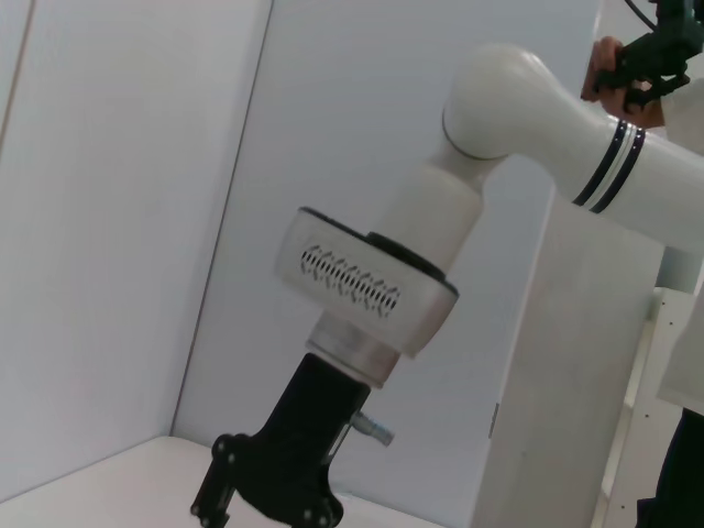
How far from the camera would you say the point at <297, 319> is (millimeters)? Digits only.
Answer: 838
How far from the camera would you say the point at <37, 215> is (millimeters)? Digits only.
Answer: 547
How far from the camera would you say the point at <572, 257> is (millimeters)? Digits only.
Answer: 1852
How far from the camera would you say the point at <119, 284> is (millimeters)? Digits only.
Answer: 678
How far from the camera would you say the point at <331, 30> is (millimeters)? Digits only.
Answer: 825
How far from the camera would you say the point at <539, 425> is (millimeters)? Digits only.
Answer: 1891
